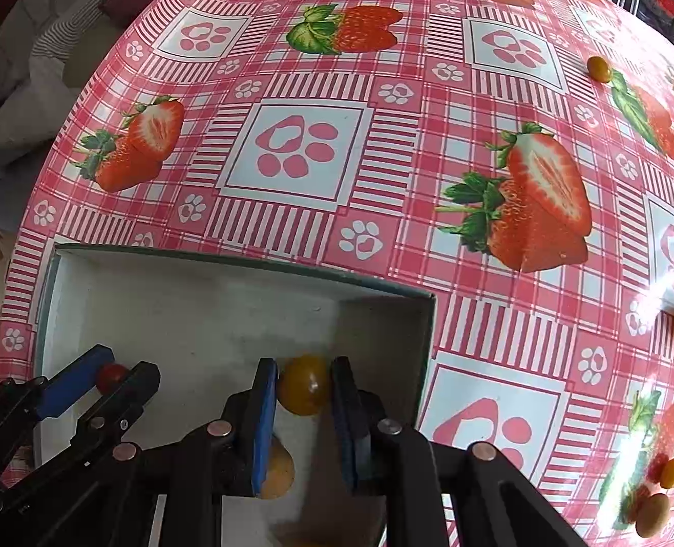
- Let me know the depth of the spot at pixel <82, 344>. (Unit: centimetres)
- roughly 15.3 centimeters
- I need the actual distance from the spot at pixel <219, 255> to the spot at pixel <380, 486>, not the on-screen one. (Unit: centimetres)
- roughly 9.5 centimeters
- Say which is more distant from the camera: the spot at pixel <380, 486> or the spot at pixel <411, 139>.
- the spot at pixel <411, 139>
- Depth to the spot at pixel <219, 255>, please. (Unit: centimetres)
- roughly 11.2 centimeters
